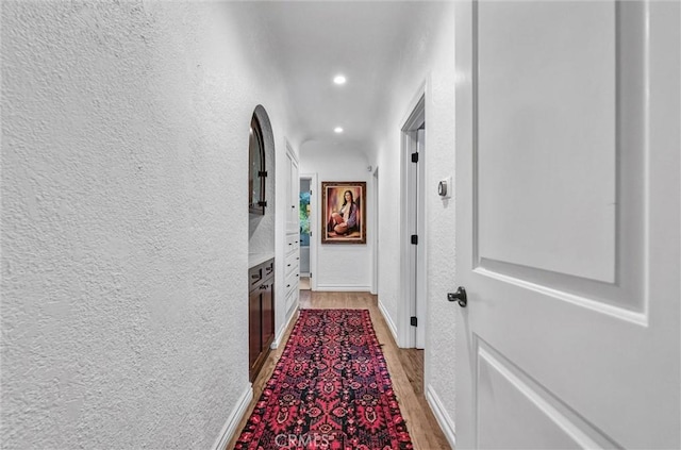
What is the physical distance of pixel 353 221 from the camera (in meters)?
5.68

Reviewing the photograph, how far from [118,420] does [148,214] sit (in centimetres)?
53

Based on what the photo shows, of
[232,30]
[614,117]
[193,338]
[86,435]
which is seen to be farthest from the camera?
[232,30]

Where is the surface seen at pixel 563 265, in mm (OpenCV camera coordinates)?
(386, 70, 573)

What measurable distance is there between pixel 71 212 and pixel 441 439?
181cm

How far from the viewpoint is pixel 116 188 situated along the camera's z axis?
2.64 ft

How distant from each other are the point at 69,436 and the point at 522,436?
3.01ft

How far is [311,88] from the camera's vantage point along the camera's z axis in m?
3.10

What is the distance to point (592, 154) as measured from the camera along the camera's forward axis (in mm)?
513

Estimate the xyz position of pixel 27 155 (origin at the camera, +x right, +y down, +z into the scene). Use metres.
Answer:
(-0.55, -0.12, 0.58)

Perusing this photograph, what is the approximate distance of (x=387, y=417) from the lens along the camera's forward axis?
1.85m

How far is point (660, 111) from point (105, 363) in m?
1.11

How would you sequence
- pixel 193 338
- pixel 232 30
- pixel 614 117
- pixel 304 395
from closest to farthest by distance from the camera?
pixel 614 117
pixel 193 338
pixel 232 30
pixel 304 395

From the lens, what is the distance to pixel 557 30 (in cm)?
58

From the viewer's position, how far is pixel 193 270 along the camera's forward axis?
1.26 metres

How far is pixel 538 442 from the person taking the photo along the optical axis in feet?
2.06

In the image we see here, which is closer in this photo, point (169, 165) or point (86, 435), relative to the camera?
point (86, 435)

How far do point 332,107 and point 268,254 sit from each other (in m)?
1.76

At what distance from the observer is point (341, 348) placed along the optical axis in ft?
9.55

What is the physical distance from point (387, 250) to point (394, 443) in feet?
7.68

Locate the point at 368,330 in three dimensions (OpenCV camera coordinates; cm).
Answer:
(30, 110, 347)

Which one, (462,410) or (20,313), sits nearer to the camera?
(20,313)
